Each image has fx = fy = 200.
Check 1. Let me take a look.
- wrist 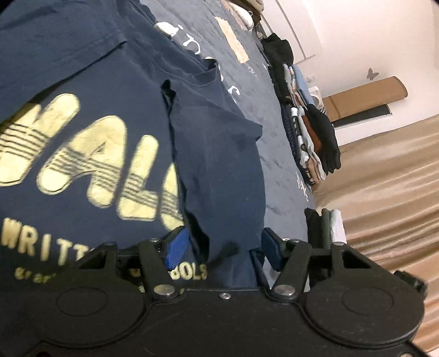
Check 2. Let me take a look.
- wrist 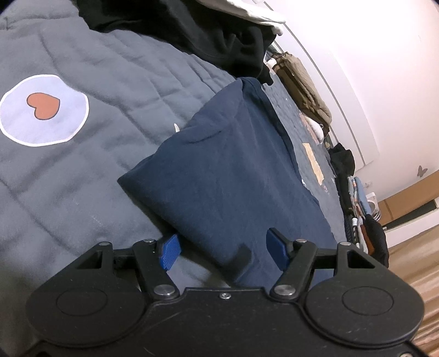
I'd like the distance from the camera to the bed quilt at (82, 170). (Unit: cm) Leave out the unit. 10.4
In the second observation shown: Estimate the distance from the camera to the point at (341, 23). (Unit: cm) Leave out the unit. 107.4
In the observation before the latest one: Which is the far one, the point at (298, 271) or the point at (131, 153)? point at (131, 153)
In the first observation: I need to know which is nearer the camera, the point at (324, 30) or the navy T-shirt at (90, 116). navy T-shirt at (90, 116)
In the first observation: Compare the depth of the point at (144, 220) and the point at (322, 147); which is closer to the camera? point at (144, 220)
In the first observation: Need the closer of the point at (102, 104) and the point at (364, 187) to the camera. point at (102, 104)
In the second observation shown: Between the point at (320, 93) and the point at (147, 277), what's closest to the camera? point at (147, 277)
